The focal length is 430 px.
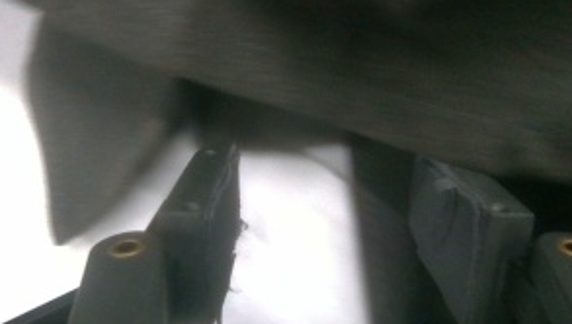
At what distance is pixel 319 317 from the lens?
99 mm

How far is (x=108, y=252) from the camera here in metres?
0.063

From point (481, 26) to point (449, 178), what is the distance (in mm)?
34

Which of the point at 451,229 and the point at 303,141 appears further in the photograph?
the point at 303,141

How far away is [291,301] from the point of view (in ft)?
0.354

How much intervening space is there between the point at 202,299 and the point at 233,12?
61mm

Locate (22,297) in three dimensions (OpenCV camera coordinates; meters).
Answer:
(-0.065, 0.033, 0.106)

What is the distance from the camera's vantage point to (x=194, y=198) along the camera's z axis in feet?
0.237

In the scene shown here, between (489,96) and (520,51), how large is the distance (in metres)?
0.011

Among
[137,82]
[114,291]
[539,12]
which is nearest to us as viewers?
[114,291]

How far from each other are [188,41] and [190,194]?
0.039 metres

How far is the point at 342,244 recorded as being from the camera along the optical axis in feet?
0.311

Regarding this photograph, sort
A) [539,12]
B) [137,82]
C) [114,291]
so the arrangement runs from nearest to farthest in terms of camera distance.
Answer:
1. [114,291]
2. [539,12]
3. [137,82]

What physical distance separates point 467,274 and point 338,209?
0.033 meters

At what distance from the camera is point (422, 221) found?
0.085 metres

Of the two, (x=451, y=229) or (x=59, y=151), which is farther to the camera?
(x=59, y=151)

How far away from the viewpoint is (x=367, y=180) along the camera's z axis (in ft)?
0.315

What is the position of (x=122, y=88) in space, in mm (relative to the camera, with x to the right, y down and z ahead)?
(-42, -19, 108)

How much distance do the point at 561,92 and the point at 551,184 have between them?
1.9cm

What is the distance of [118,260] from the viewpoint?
6.1cm

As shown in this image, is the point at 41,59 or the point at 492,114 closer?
the point at 492,114

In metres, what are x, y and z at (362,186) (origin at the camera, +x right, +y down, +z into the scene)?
(0.017, 0.005, 0.096)

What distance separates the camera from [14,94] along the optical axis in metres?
0.129
